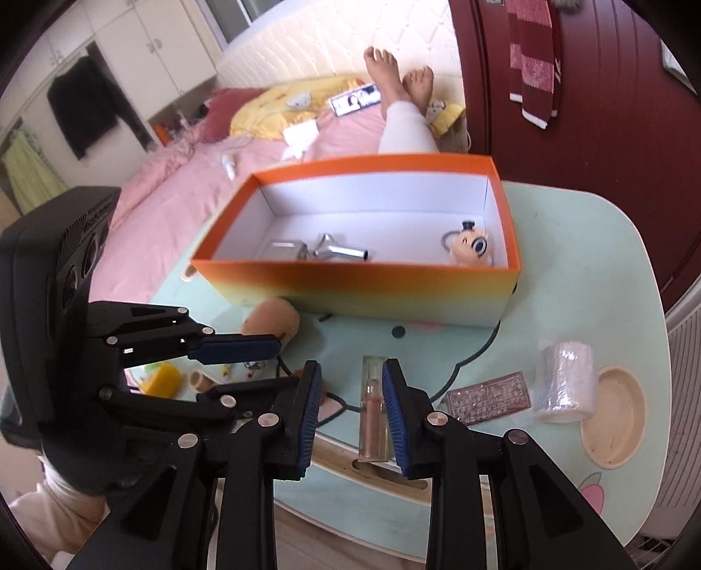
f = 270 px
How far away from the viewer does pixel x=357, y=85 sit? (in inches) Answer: 28.3 in
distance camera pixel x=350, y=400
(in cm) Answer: 17.6 cm
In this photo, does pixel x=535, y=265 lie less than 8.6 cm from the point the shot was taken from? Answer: no
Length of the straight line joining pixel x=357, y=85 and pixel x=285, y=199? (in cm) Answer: 76.8 cm
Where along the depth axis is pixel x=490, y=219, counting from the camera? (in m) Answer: 0.191 m
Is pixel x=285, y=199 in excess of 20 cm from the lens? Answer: yes
